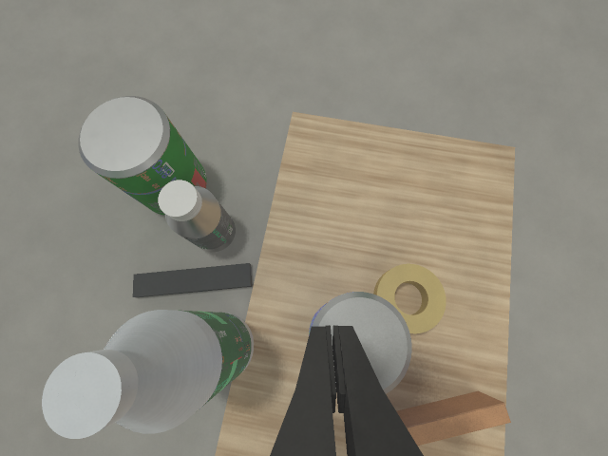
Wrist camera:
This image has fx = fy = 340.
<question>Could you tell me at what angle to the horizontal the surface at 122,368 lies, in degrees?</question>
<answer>89°</answer>
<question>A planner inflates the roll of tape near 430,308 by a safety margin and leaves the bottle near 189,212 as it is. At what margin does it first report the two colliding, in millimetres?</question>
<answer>155mm</answer>
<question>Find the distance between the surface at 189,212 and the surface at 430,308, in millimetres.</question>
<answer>233mm</answer>
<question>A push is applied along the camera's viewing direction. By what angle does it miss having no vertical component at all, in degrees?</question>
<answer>75°</answer>
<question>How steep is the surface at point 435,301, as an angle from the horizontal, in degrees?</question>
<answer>0°</answer>
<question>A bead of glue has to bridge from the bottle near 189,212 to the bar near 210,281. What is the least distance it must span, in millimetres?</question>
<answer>17mm</answer>
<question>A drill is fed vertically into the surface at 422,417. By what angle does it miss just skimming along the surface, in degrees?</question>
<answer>0°</answer>
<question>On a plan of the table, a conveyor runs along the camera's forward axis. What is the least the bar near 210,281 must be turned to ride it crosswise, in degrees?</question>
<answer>5°</answer>
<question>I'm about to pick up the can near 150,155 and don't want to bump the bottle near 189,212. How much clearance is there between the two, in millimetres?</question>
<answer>11mm</answer>
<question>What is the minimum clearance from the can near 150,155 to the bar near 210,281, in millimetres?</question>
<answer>60mm</answer>
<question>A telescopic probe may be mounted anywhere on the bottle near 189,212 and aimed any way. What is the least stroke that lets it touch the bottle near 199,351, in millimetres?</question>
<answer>62mm</answer>
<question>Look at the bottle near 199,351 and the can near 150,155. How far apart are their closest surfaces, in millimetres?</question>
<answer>112mm</answer>
